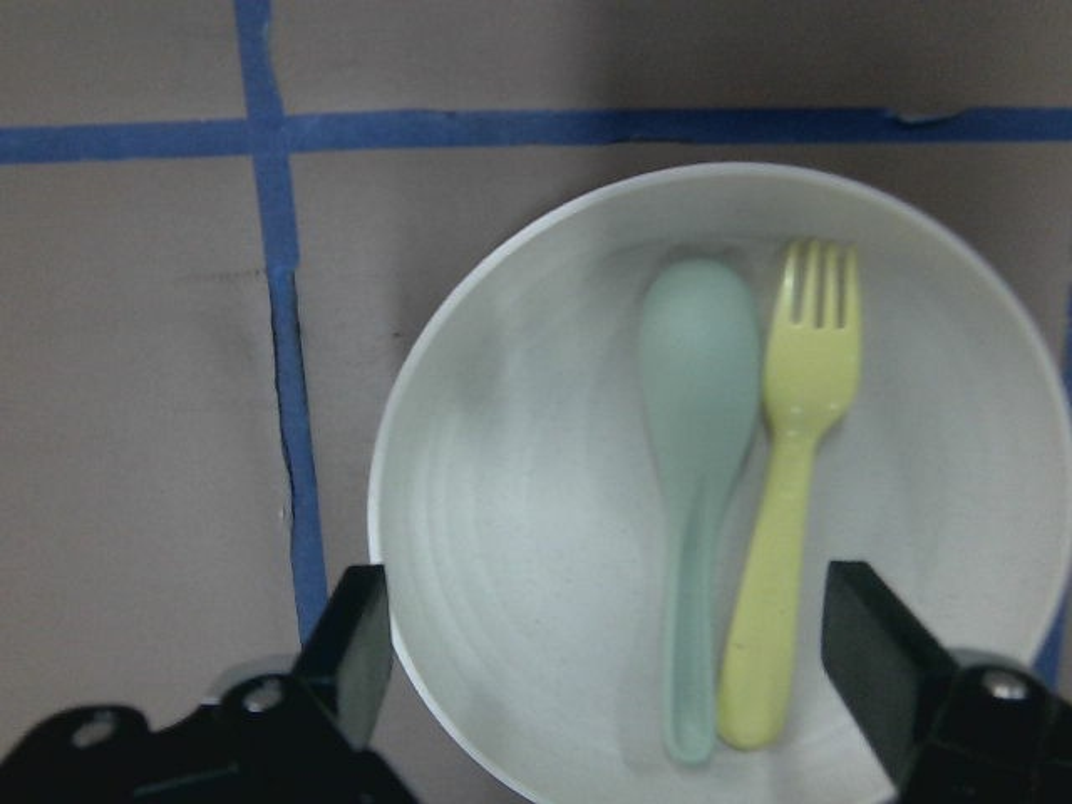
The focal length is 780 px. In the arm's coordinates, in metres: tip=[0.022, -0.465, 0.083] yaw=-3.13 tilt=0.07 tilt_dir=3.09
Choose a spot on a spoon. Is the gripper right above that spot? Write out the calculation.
Spoon: pixel (695, 436)
Going straight down, the gripper lands at: (574, 465)
Gap right in the image ≈ 0.034 m
Gap up in the image ≈ 0.013 m
Image right, in the arm's axes = (cos(yaw), sin(yaw)) = (cos(-3.13), sin(-3.13)) = (-1.000, -0.012)
Image up, in the arm's axes = (-sin(yaw), cos(yaw)) = (0.012, -1.000)
Move = gap right × image right + gap up × image up = 0.034 × (-1.000, -0.012) + 0.013 × (0.012, -1.000) = (-0.034, -0.013) m
Goal = tip + move = (0.022, -0.465) + (-0.034, -0.013) = (-0.012, -0.478) m
Distance to move = √((-0.034)² + (-0.013)²) = 0.036 m
Lined up (within 0.02 m)? 0.036 ≥ 0.02, so no
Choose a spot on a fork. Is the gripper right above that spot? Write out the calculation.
Fork: pixel (788, 505)
Going straight down, the gripper lands at: (574, 465)
Gap right in the image ≈ 0.061 m
Gap up in the image ≈ -0.008 m
Image right, in the arm's axes = (cos(yaw), sin(yaw)) = (cos(-3.13), sin(-3.13)) = (-1.000, -0.012)
Image up, in the arm's axes = (-sin(yaw), cos(yaw)) = (0.012, -1.000)
Move = gap right × image right + gap up × image up = 0.061 × (-1.000, -0.012) + (-0.008) × (0.012, -1.000) = (-0.061, 0.007) m
Goal = tip + move = (0.022, -0.465) + (-0.061, 0.007) = (-0.039, -0.458) m
Distance to move = √((-0.061)² + 0.007²) = 0.061 m
Lined up (within 0.02 m)? 0.061 ≥ 0.02, so no
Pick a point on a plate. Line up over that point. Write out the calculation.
Plate: pixel (521, 555)
Going straight down, the gripper lands at: (574, 465)
Gap right in the image ≈ -0.017 m
Gap up in the image ≈ -0.027 m
Image right, in the arm's axes = (cos(yaw), sin(yaw)) = (cos(-3.13), sin(-3.13)) = (-1.000, -0.012)
Image up, in the arm's axes = (-sin(yaw), cos(yaw)) = (0.012, -1.000)
Move = gap right × image right + gap up × image up = -0.017 × (-1.000, -0.012) + (-0.027) × (0.012, -1.000) = (0.017, 0.027) m
Goal = tip + move = (0.022, -0.465) + (0.017, 0.027) = (0.039, -0.438) m
Distance to move = √(0.017² + 0.027²) = 0.032 m
Lined up already (within 0.02 m)? 0.032 ≥ 0.02, so no
